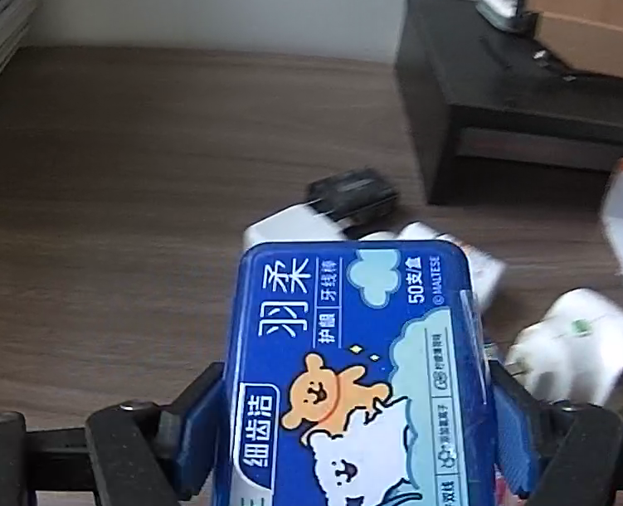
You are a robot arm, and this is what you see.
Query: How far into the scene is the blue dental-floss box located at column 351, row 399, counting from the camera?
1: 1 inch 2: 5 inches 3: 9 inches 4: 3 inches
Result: 2: 5 inches
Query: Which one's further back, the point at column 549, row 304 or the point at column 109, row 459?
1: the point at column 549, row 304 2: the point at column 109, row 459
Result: 1: the point at column 549, row 304
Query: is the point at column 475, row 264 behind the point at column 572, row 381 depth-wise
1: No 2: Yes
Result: 2: Yes
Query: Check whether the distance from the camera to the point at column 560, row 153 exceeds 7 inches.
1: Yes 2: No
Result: 1: Yes
